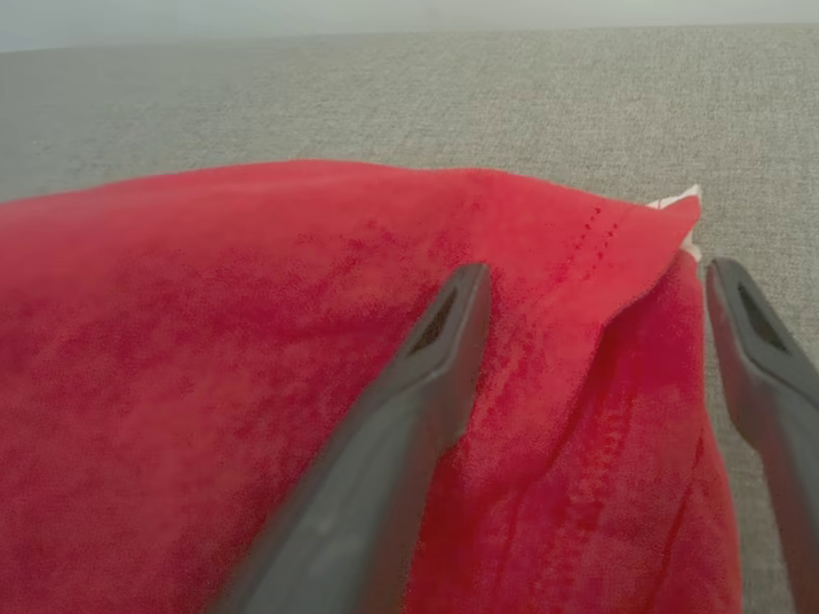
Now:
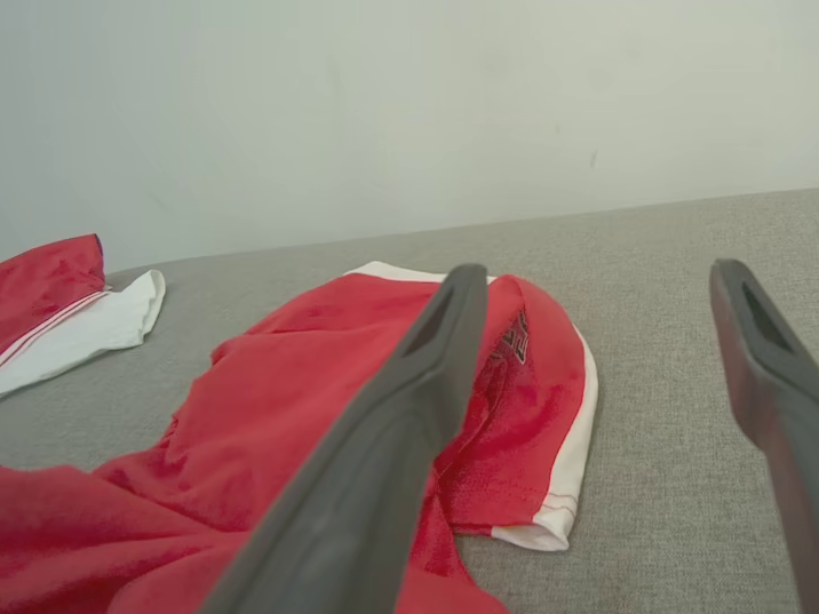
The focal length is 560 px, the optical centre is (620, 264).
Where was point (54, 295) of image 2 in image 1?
out of view
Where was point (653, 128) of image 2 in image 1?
out of view
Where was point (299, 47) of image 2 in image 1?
out of view
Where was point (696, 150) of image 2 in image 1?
out of view
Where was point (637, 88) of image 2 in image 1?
out of view
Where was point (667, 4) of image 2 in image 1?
out of view
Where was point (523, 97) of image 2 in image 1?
out of view
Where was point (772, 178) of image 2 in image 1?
out of view
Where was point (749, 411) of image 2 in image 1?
on the gripper
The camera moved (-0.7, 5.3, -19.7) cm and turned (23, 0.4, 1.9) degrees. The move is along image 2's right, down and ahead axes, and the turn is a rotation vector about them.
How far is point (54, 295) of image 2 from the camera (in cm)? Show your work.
Same point in image 1: out of view, so can't triangulate
Estimated depth ≈ 46.7 cm
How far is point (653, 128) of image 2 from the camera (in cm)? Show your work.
Same point in image 1: out of view, so can't triangulate
Estimated depth ≈ 60.1 cm
